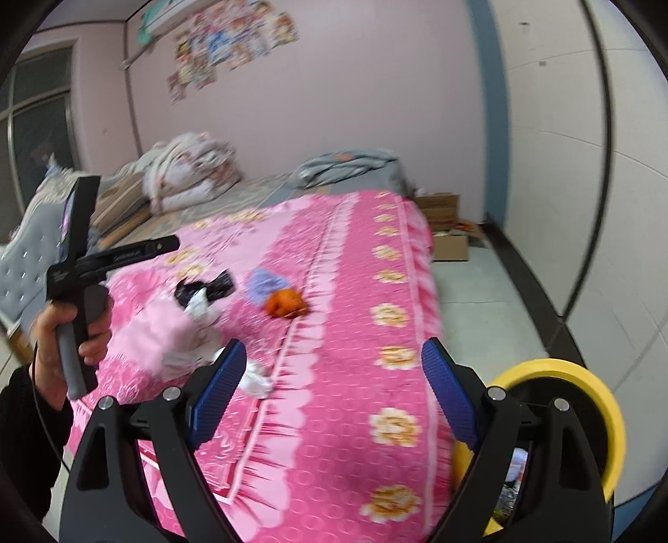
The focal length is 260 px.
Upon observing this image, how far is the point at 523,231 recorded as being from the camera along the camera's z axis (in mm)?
1017

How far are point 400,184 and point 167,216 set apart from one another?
149.5 centimetres

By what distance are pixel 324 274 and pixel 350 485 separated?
0.34 meters

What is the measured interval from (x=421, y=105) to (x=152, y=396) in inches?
71.13

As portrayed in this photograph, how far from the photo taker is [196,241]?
2.396 ft

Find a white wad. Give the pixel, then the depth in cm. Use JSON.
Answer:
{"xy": [257, 378], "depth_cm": 24.8}

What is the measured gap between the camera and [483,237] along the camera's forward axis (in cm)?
159.3

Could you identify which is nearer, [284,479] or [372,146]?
[284,479]

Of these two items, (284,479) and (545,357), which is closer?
(284,479)

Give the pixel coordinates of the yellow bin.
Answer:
[585, 389]

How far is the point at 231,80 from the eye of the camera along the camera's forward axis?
1.41m

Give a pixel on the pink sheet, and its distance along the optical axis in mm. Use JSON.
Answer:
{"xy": [334, 418], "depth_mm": 229}

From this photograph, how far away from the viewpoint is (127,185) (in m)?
1.31

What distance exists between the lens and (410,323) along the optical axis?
1.152ft

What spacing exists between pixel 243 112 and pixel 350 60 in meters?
0.86

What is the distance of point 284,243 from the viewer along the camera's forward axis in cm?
60.1

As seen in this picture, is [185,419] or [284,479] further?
[284,479]

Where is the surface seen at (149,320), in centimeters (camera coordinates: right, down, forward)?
(-38.6, 10.2, 42.1)

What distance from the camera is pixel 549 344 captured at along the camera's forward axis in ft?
2.46

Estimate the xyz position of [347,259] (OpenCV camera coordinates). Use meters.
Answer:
(0.022, -0.022, 0.490)
